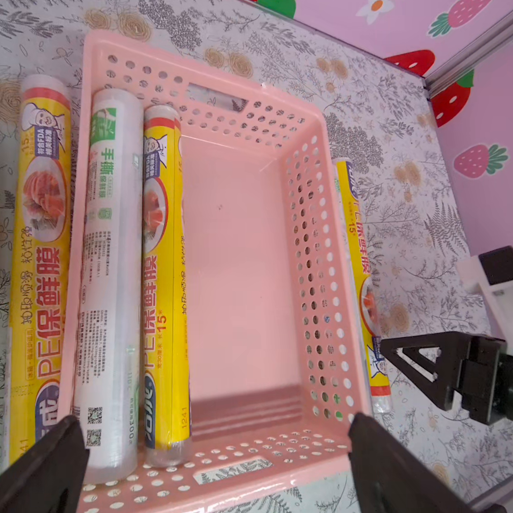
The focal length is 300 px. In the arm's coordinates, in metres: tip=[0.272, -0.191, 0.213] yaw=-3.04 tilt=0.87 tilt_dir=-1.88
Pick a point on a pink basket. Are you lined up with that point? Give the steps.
Pink basket: at (279, 384)
Spot straight below the gripper: (134, 386)
Offset right in the picture ~ 0.158 m
Offset up in the picture ~ -0.007 m
Picture right, in the arm's axes = (cos(yaw), sin(yaw)) = (cos(-3.04), sin(-3.04)) = (-0.995, -0.101)
Picture up, in the arm's axes = (-sin(yaw), cos(yaw)) = (0.101, -0.995)
Move = offset right * picture right + offset up * picture up = 0.158 * (-0.995, -0.101) + (-0.007) * (0.101, -0.995) = (-0.158, -0.009) m
Goal = tip + move = (0.272, -0.191) + (-0.158, -0.009) = (0.114, -0.200) m
Length of the move = sqrt((-0.158)**2 + (-0.009)**2) = 0.158 m
Lined up (within 0.02 m)? 0.158 >= 0.02, so no
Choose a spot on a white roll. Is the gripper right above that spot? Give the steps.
White roll: at (107, 358)
Spot straight below the gripper: (134, 386)
Offset right in the picture ~ -0.023 m
Offset up in the picture ~ 0.019 m
Picture right, in the arm's axes = (cos(yaw), sin(yaw)) = (cos(-3.04), sin(-3.04)) = (-0.995, -0.101)
Picture up, in the arm's axes = (-sin(yaw), cos(yaw)) = (0.101, -0.995)
Move = offset right * picture right + offset up * picture up = -0.023 * (-0.995, -0.101) + 0.019 * (0.101, -0.995) = (0.025, -0.017) m
Goal = tip + move = (0.272, -0.191) + (0.025, -0.017) = (0.297, -0.208) m
Length of the move = sqrt(0.025**2 + (-0.017)**2) = 0.030 m
Lined up (within 0.02 m)? 0.030 >= 0.02, so no
